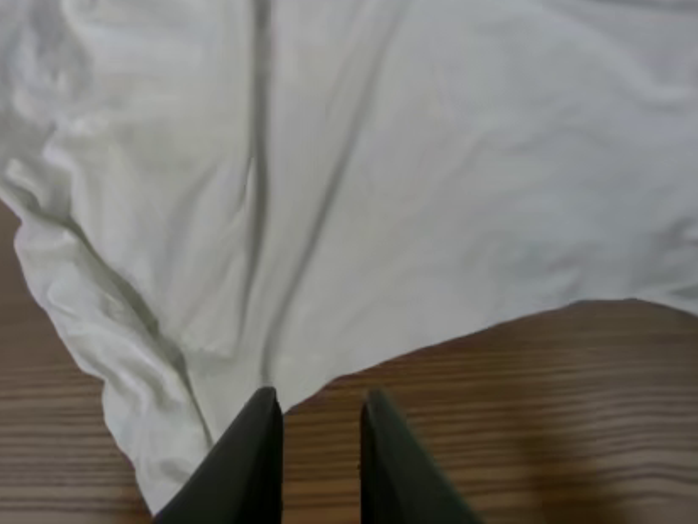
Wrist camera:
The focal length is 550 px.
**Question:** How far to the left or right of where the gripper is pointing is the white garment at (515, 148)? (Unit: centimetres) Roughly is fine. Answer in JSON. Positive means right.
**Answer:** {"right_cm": 14}

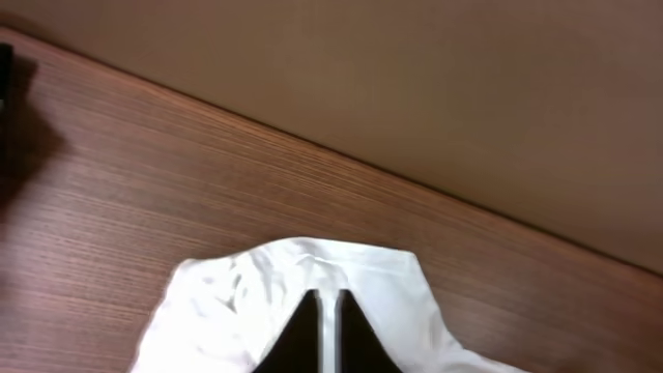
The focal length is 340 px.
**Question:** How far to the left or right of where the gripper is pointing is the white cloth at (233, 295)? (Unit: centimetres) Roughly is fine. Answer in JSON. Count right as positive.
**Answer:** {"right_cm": -8}

